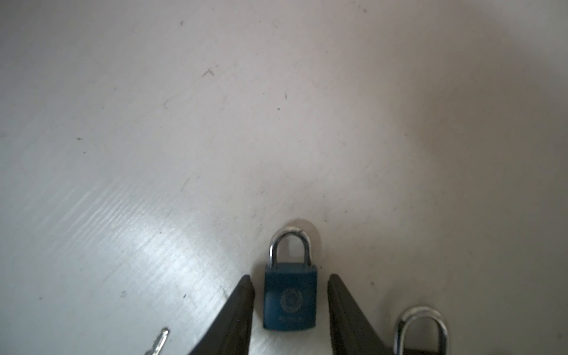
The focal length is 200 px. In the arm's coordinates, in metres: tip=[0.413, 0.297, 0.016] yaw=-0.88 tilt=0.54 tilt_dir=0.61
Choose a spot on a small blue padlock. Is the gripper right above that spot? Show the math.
Small blue padlock: at (290, 279)
Spot straight below the gripper: (288, 286)
Offset right in the image ~ 0.001 m
Offset up in the image ~ 0.004 m
Image right, in the arm's axes = (cos(yaw), sin(yaw)) = (cos(-0.88), sin(-0.88)) = (0.637, -0.771)
Image up, in the arm's axes = (-sin(yaw), cos(yaw)) = (0.771, 0.637)
Move = offset right * image right + offset up * image up = 0.001 * (0.637, -0.771) + 0.004 * (0.771, 0.637) = (0.004, 0.002) m
Goal = tip + move = (0.413, 0.297) + (0.004, 0.002) = (0.417, 0.299) m
Distance to move = sqrt(0.004**2 + 0.002**2) = 0.004 m
Lined up (within 0.02 m)? 0.004 < 0.02, so yes
